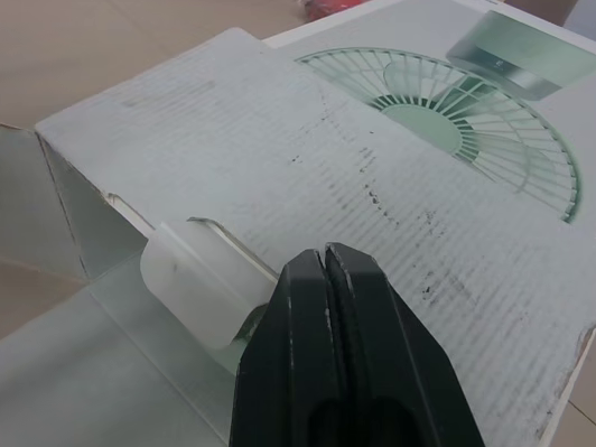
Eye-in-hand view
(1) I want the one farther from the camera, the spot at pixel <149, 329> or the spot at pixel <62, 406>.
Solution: the spot at pixel <149, 329>
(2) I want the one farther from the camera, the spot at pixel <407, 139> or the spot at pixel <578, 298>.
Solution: the spot at pixel <407, 139>
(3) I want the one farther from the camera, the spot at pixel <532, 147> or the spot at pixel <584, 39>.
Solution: the spot at pixel <584, 39>
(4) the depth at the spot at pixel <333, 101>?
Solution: approximately 15.7 centimetres
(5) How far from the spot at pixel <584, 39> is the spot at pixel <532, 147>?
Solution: approximately 11.7 centimetres
